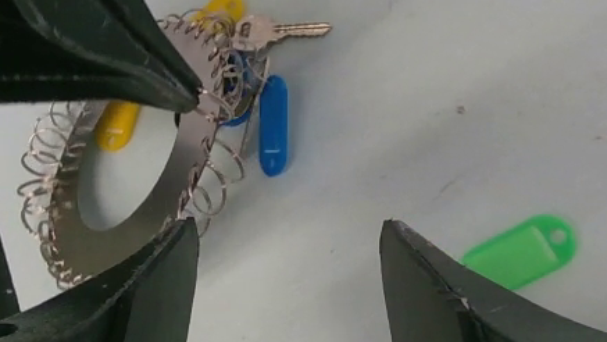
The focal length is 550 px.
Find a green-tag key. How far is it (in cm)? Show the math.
Location: (521, 252)
Endpoints: (509, 230), (534, 281)
Span in the image = √((534 - 509)² + (281 - 230)²) = 57 px
Real span ≈ 2.2 cm
Depth = focal length · real span / span in the image = 550 · 2.2 / 57 = 21.2 cm
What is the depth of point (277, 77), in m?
0.28
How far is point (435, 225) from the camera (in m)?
0.23
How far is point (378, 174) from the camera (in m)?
0.25
